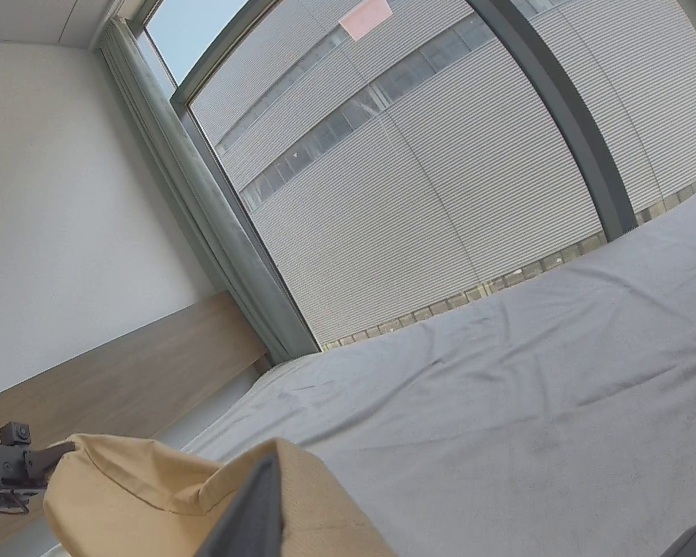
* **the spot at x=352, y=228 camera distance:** 1.324 m.
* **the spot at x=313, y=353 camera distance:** 1.388 m.
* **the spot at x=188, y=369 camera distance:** 1.065 m.
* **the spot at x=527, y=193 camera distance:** 1.048 m.
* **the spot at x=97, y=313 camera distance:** 0.903 m.
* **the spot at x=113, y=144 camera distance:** 1.248 m.
